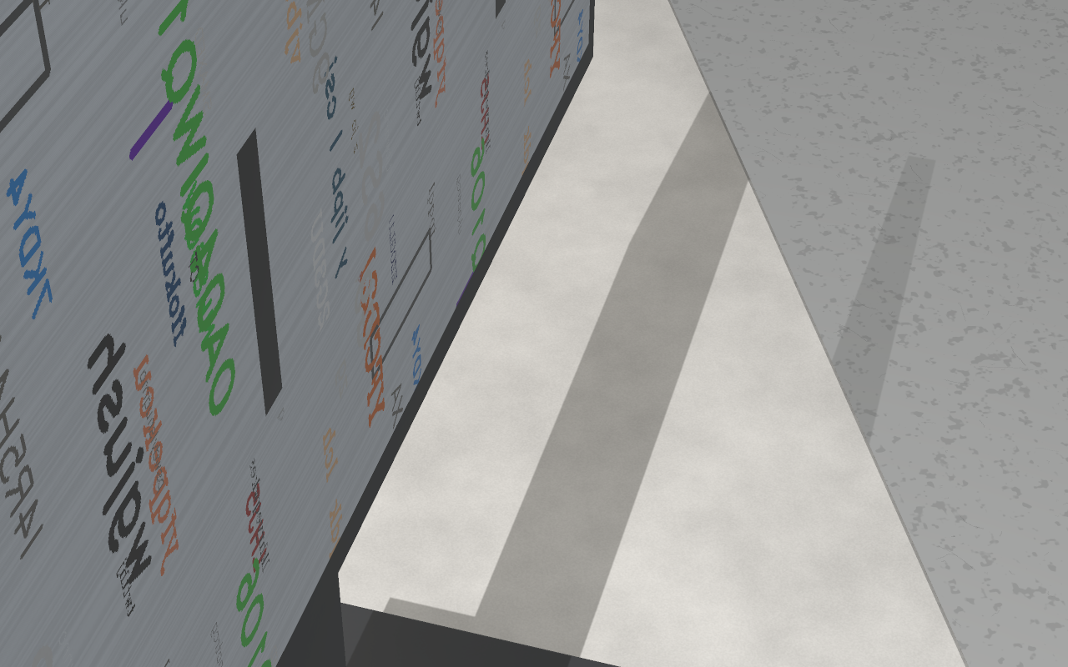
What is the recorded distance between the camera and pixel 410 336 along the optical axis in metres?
0.524

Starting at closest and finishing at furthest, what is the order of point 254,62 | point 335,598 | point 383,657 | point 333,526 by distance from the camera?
point 254,62, point 333,526, point 335,598, point 383,657

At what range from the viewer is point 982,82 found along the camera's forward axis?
80.01 inches

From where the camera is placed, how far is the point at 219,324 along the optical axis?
387 millimetres

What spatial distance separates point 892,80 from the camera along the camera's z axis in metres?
2.035

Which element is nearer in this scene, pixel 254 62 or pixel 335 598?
pixel 254 62

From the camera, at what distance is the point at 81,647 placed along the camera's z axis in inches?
13.84

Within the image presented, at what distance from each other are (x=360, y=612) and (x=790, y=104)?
1405 mm

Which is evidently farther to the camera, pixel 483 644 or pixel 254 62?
pixel 483 644

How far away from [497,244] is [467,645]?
145 mm

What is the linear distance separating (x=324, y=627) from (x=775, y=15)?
1.682 meters

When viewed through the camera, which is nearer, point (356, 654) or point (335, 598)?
point (335, 598)

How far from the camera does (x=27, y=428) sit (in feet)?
1.032

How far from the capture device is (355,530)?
1.669ft

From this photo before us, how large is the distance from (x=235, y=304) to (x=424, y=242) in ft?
0.427

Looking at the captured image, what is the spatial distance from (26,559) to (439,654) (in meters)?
0.345

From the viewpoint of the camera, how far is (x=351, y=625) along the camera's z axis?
0.666 metres

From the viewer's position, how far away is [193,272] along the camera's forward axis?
1.210 ft

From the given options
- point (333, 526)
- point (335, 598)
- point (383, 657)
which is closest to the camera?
point (333, 526)

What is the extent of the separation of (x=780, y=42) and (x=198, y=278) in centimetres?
177.2

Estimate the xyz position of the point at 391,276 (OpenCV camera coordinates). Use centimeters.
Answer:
(-3.6, -1.4, 49.6)

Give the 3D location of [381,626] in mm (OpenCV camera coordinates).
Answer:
(-51, 99, 666)

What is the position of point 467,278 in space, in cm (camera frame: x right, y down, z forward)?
(-1.9, -1.6, 57.1)
